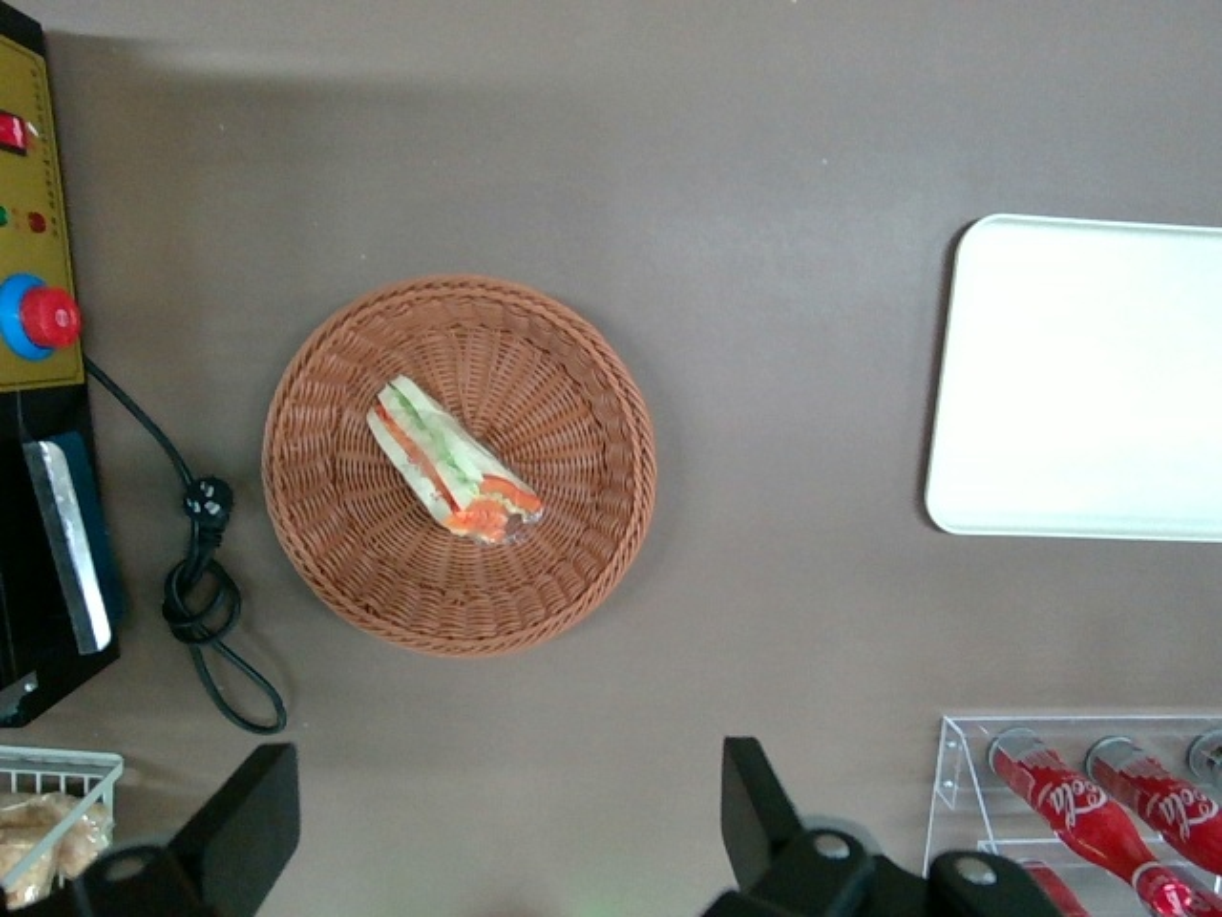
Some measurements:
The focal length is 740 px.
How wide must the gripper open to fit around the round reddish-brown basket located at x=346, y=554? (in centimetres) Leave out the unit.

29.7

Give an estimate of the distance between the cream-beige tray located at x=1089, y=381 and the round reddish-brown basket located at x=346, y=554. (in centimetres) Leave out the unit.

63.9

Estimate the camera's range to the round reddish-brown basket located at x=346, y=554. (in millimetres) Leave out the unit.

587

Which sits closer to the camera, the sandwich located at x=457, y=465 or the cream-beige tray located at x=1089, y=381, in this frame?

sandwich

